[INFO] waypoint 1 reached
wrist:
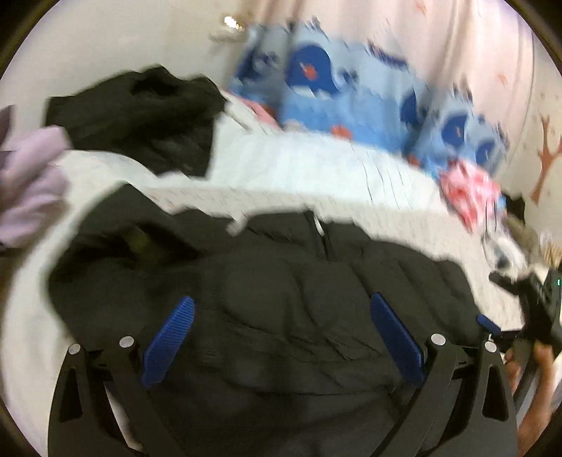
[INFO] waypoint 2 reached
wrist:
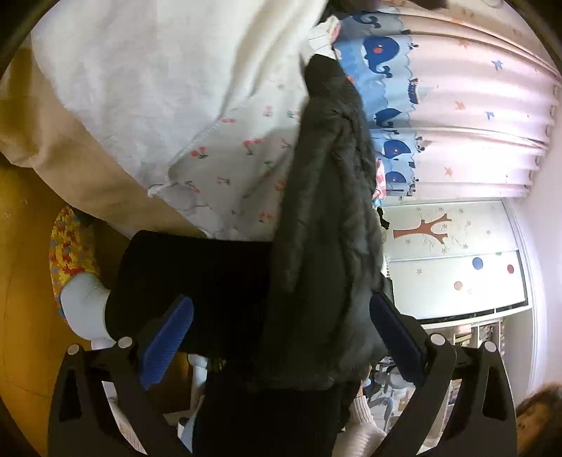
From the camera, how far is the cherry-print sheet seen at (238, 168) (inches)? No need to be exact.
around 7in
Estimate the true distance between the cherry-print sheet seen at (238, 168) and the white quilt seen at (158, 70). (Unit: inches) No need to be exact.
around 5in
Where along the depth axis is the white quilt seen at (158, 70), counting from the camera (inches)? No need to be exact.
around 4in
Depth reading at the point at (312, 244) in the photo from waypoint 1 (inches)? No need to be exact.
around 13in
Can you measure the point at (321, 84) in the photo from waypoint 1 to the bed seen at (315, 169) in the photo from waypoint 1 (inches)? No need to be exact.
around 16in
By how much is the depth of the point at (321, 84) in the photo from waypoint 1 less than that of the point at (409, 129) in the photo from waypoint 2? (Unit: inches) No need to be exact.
19in
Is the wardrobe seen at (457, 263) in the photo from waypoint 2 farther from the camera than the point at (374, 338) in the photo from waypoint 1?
yes
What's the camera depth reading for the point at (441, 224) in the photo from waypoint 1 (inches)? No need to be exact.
around 21in
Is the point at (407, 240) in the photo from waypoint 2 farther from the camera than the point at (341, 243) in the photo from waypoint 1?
yes
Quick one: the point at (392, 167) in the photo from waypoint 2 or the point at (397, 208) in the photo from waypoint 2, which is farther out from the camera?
the point at (397, 208) in the photo from waypoint 2
